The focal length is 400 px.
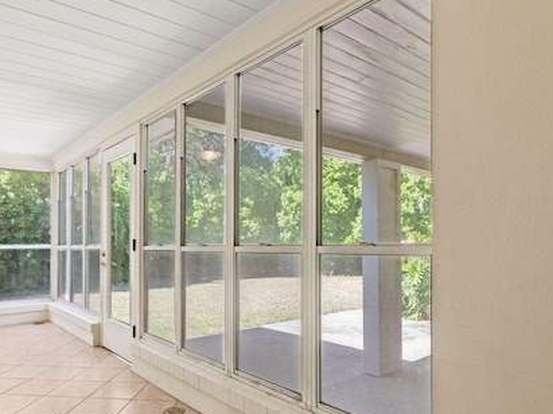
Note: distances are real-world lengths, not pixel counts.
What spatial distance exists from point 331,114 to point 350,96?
0.45ft

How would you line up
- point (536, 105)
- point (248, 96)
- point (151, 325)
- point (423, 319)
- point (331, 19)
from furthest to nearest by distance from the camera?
point (151, 325), point (248, 96), point (331, 19), point (423, 319), point (536, 105)

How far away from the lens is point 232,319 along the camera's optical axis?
8.22 feet

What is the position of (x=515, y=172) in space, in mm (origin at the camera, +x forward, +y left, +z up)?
(1270, -707, 97)

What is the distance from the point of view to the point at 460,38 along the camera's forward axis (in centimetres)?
143

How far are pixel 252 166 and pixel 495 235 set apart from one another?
59.8 inches

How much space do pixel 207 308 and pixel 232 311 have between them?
361 millimetres

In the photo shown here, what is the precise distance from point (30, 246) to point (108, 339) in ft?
8.94

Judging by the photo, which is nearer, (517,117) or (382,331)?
(517,117)

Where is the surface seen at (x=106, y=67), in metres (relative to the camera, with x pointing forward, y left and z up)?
(2.92, 1.24, 1.00)

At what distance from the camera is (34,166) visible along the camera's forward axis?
5.92m

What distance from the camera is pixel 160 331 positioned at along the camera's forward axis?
130 inches

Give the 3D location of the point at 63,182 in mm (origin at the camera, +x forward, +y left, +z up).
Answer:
(5919, 3223, 369)

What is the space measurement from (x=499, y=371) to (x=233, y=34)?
219 cm

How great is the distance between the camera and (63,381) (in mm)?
3220

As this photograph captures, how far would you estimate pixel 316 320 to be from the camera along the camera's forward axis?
6.61 ft

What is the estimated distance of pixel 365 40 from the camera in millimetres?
2037

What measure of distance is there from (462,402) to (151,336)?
8.87ft

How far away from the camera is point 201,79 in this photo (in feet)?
9.34

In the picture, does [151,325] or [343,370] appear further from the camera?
[151,325]

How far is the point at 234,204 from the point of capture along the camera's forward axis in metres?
2.57

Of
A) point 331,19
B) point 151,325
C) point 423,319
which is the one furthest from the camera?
point 151,325

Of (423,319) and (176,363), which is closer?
(423,319)
